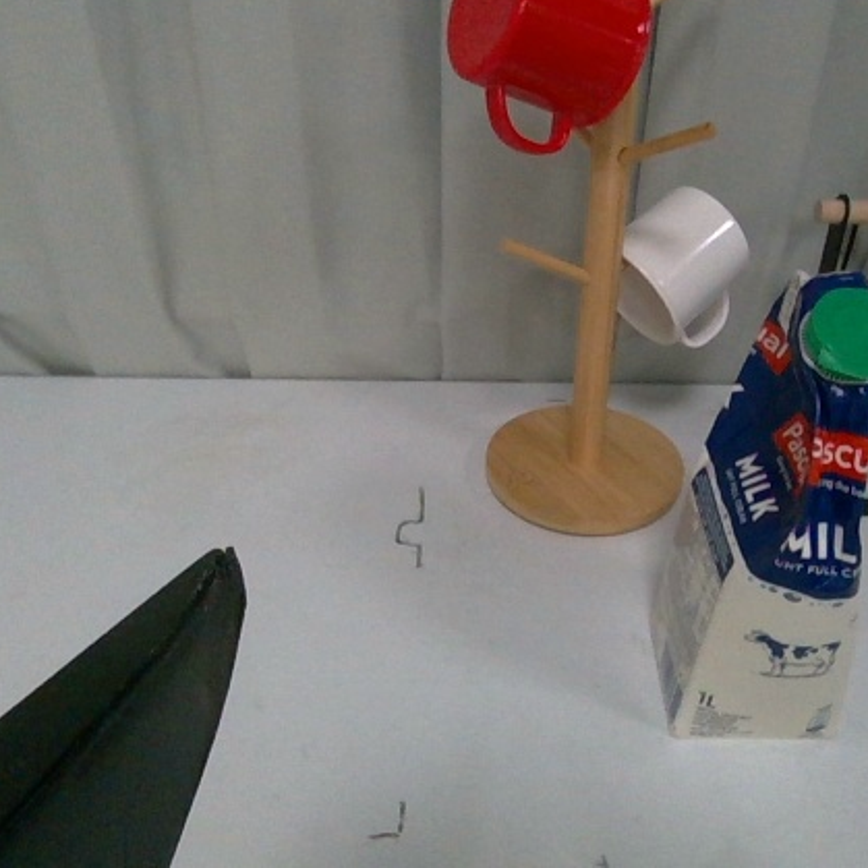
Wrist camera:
- The wooden mug tree near 585,469: nearer than 800 millimeters to the end effector's fingertips?
- Yes
- What three-part shift, in the hand's frame, reaches the milk carton near 755,610? Use a full sentence.
- In gripper coordinates, the offset from the fingertips to the milk carton near 755,610 is 92 millimeters to the right, 161 millimeters down and 150 millimeters forward.
- Say whether the arm needs to shift left or right to align with the cup near 686,247. Use a full sentence.
- Horizontally, the cup near 686,247 is offset from the gripper to the right.
- For the gripper to line up with the red mug near 547,30, what vertical move in the gripper frame is needed? Use a full sentence.
- The up/down move of the end effector in its own frame that lines it up with the red mug near 547,30 is 25 millimeters up.
